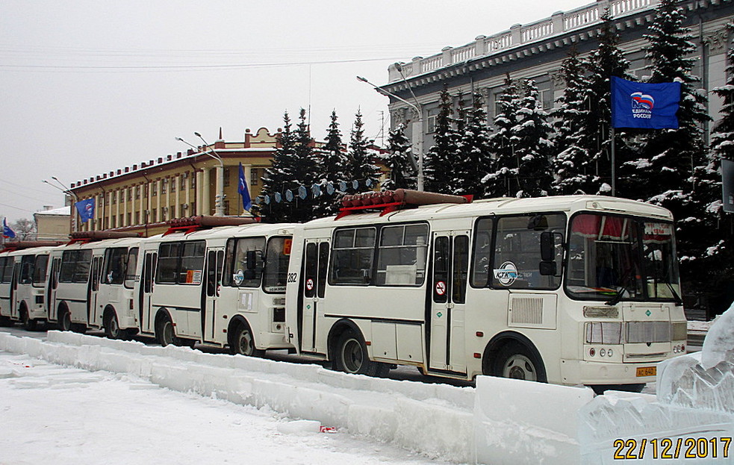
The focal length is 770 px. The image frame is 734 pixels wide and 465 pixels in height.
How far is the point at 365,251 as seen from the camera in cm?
1432

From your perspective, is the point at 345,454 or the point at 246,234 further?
the point at 246,234

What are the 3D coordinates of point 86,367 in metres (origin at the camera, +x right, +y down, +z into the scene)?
(-5.31, 2.56, 14.57)

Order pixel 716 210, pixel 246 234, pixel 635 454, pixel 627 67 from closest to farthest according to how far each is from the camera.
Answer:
pixel 635 454 < pixel 246 234 < pixel 716 210 < pixel 627 67

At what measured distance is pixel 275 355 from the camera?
19641 millimetres

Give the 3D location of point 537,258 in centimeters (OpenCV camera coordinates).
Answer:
(242, 37, 1091)

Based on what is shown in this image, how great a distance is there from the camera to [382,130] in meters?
57.3

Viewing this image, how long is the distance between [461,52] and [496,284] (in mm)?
43514

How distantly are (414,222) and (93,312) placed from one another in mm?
15220

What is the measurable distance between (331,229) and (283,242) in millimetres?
2142

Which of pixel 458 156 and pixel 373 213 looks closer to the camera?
pixel 373 213

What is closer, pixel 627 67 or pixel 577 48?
pixel 627 67

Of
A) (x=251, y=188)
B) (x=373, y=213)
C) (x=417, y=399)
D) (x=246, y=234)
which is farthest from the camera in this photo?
(x=251, y=188)

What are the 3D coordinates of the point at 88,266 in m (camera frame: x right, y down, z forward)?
(-9.19, 1.11, 25.41)

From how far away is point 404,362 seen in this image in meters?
13.0

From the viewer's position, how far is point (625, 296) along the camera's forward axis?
10.4m

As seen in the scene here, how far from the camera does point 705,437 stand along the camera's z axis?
535cm

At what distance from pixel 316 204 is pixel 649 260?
40.9 m

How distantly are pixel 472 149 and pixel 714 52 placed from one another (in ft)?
42.7

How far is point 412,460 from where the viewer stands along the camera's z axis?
24.4ft

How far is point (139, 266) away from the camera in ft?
72.1

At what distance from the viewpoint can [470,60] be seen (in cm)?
5072

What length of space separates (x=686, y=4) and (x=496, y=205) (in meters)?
32.4
